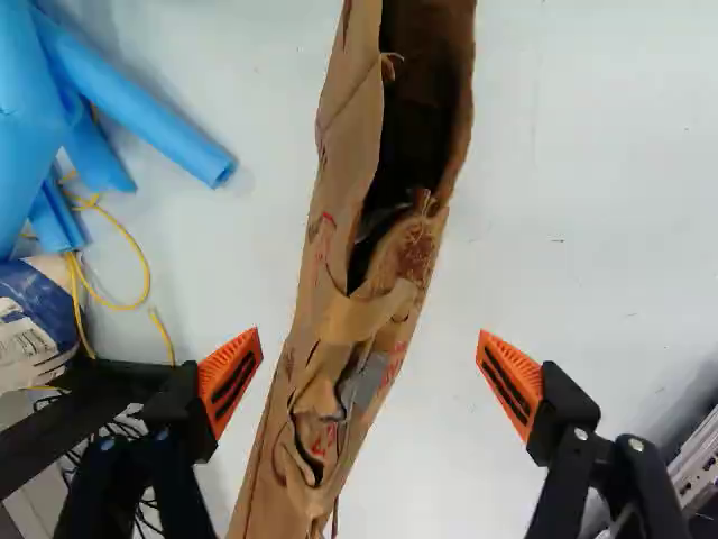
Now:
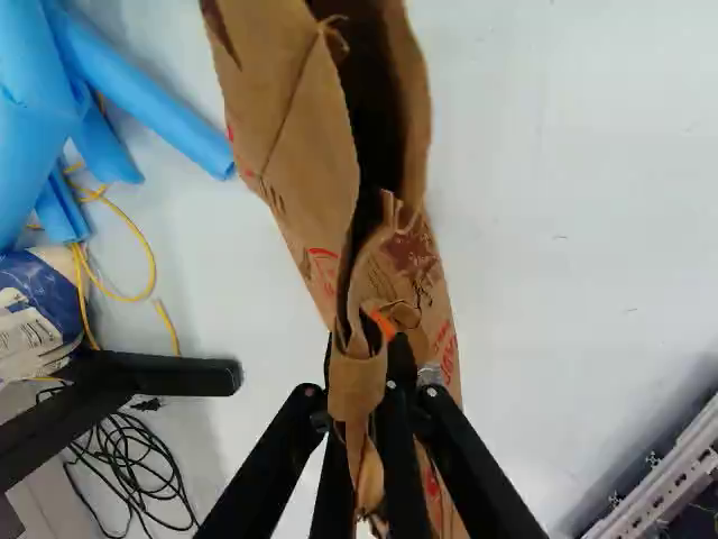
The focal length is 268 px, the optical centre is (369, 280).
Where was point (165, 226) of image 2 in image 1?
[159, 234]
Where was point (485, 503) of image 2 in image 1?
on the gripper
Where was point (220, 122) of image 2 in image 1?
[213, 131]
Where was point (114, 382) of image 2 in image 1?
[109, 392]
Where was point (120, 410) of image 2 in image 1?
[116, 419]
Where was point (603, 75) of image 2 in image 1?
[597, 77]
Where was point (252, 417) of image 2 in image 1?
[249, 425]
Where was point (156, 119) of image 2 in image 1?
[147, 128]
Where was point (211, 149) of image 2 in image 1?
[203, 158]
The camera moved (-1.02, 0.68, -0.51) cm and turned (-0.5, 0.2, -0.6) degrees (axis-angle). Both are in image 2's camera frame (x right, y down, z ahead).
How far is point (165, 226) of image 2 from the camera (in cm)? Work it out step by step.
Match in image 1: (159, 234)
Lens distortion: small
Corrected for the turn = (159, 234) rotated by (0.5, -0.2, 0.6) degrees = (158, 229)
Parallax in x = 158 - 165 = -7 px, too small to triangulate
Depth by eye: about 47.3 cm
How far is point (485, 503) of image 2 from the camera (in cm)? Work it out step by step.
Match in image 1: it moves with the camera, so can't triangulate
Depth by eye: about 8.4 cm
